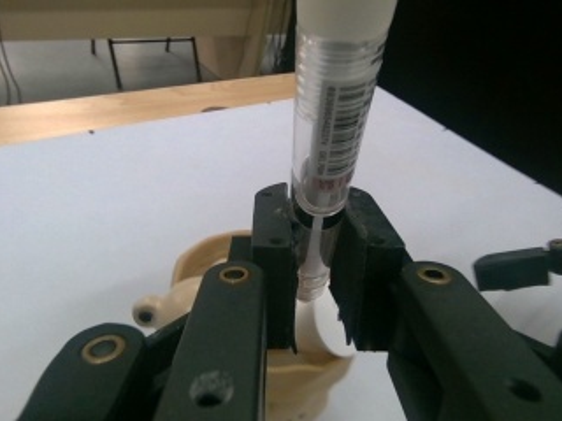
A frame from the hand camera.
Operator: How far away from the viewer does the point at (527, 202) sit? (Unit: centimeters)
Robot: 40.2 cm
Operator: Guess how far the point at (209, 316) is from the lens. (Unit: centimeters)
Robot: 6.1 cm
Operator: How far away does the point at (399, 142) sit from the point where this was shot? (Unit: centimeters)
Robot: 44.1 cm
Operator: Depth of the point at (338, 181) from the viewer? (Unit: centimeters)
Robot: 8.4 cm
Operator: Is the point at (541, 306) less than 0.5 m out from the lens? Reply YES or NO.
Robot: YES
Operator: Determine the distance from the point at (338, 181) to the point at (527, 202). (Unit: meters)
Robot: 0.400 m
